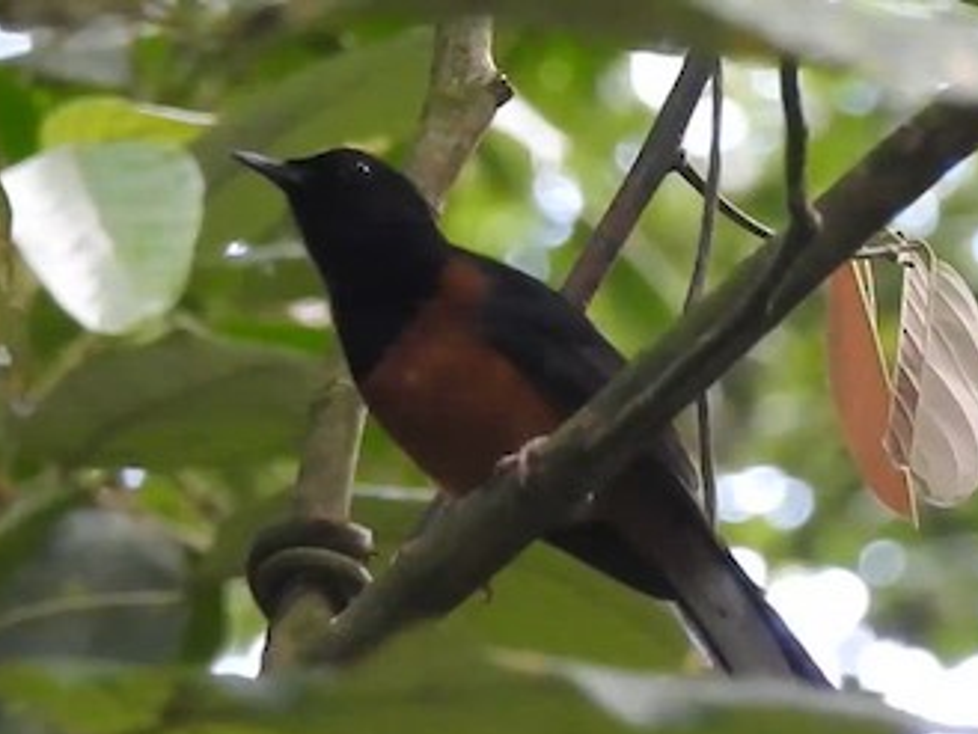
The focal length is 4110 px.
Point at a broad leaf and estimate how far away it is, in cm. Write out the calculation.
Location: (173, 405)
Edges: (22, 423), (316, 387)
Size in the image = √((316 - 22)² + (423 - 387)²) = 296 px
Actual size ≈ 7.9 cm
Distance = focal length × actual size / size in the image = 4110 × 7.9 / 296 = 109.7 cm
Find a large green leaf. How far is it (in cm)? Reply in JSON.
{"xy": [486, 717], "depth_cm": 69.7}
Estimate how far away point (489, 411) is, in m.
1.439
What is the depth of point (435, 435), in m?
1.417
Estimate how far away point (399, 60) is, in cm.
112.7
